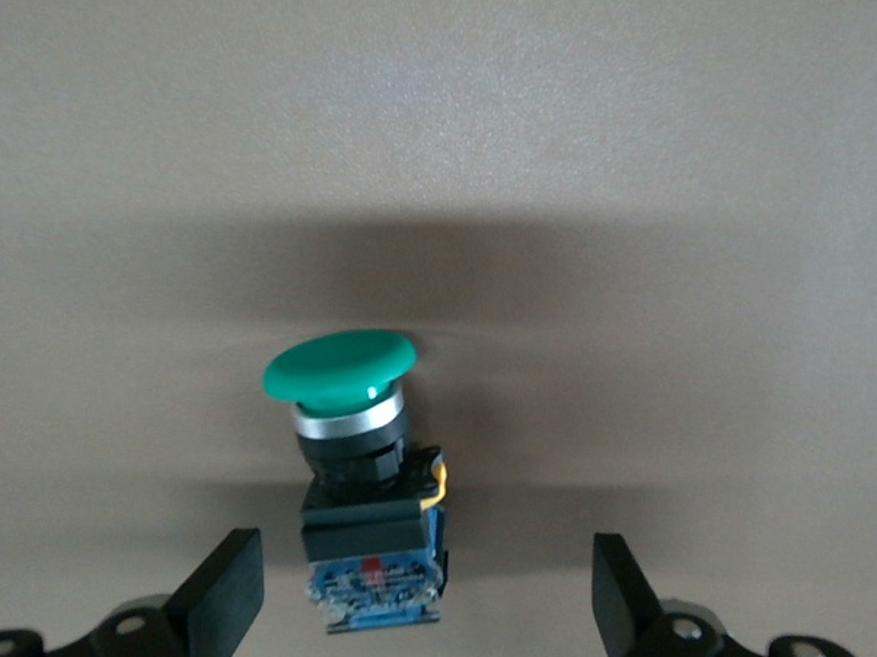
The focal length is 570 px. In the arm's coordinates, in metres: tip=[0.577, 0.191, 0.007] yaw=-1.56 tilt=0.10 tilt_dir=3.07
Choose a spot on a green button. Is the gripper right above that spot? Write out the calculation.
Green button: pixel (338, 375)
Where the gripper would land: (432, 546)
Offset right in the picture ≈ -0.020 m
Offset up in the picture ≈ 0.057 m
Picture right, in the arm's axes = (cos(yaw), sin(yaw)) = (cos(-1.56), sin(-1.56)) = (0.011, -1.000)
Picture up, in the arm's axes = (-sin(yaw), cos(yaw)) = (1.000, 0.011)
Move = offset right × picture right + offset up × picture up = -0.020 × (0.011, -1.000) + 0.057 × (1.000, 0.011) = (0.057, 0.021) m
New position = tip + move = (0.577, 0.191) + (0.057, 0.021) = (0.634, 0.212) m
Distance to move = √(0.057² + 0.021²) = 0.061 m
Lined up (within 0.02 m)? 0.061 ≥ 0.02, so no
